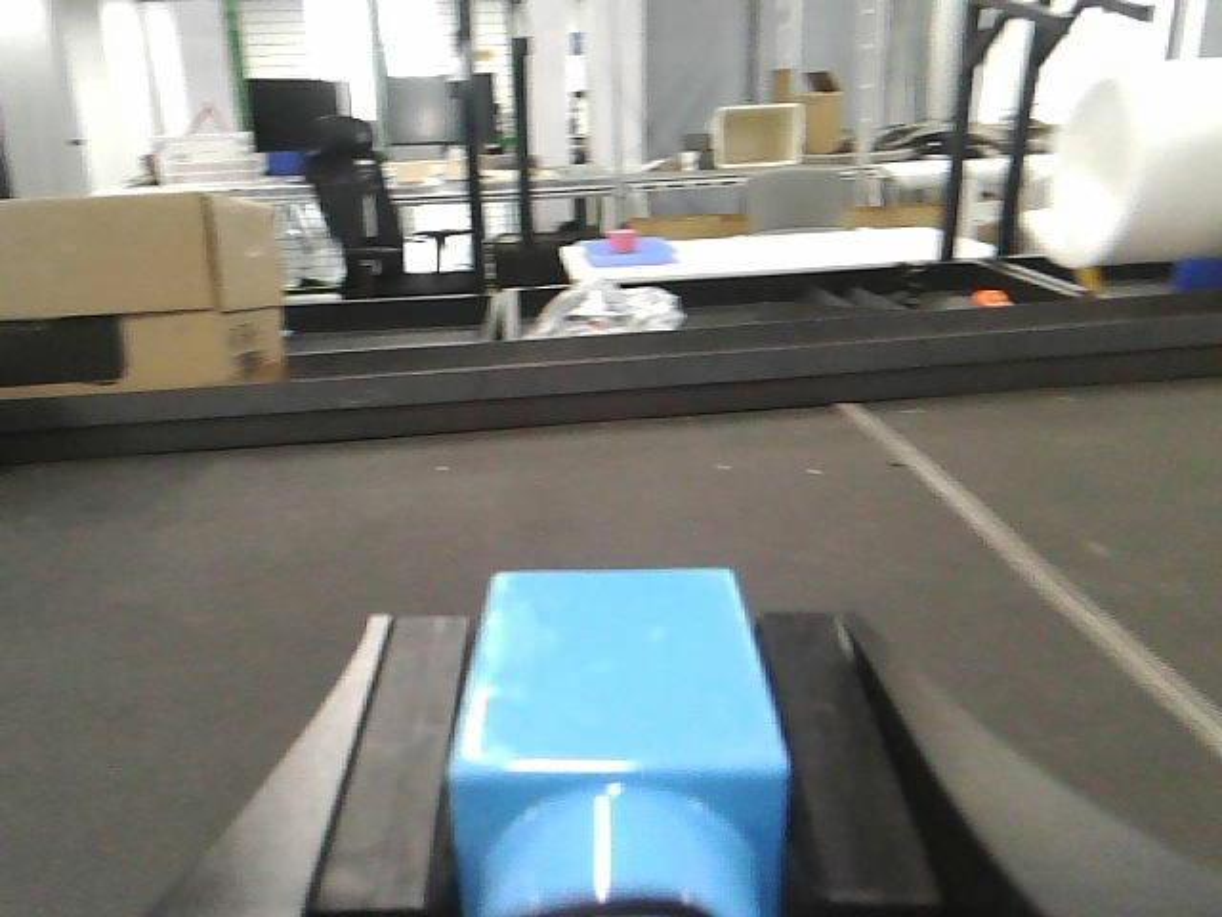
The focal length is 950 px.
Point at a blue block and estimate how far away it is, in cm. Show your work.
Position in the image: (621, 763)
Endpoints: (455, 743), (783, 743)
Apparent size = 783 - 455 = 328 px
Physical size ≈ 2.9 cm
Distance = focal length * physical size / apparent size = 950 * 2.9 / 328 = 8.4 cm
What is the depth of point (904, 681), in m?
0.10
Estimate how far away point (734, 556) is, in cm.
79.5
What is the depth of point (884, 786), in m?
0.09
